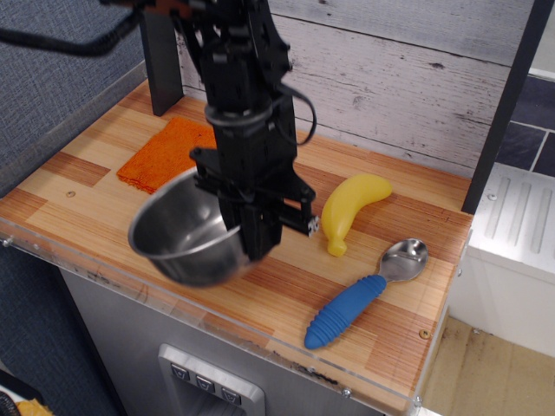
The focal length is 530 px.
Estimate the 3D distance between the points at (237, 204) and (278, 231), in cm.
3.8
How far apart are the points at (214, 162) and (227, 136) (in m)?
0.038
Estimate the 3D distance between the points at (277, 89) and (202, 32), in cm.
5.6
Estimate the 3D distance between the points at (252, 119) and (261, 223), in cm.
7.0
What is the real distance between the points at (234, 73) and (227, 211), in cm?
10.1
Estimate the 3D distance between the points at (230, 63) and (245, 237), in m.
0.131
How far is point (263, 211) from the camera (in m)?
0.328
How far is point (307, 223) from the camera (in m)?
0.314
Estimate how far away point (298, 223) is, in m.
0.319
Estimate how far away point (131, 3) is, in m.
0.203
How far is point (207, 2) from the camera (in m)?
0.230
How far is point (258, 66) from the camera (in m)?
0.279
